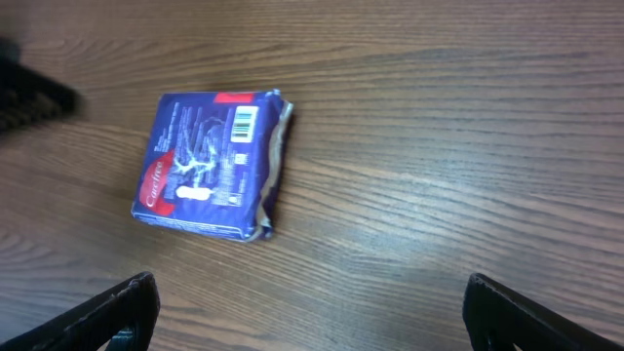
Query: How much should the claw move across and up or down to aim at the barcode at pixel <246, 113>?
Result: left: 5.5 cm, then up: 0.6 cm
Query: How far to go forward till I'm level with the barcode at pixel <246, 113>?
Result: 19.3 cm
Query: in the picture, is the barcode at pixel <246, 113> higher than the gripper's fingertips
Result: yes
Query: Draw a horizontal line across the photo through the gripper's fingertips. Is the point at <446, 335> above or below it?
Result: below
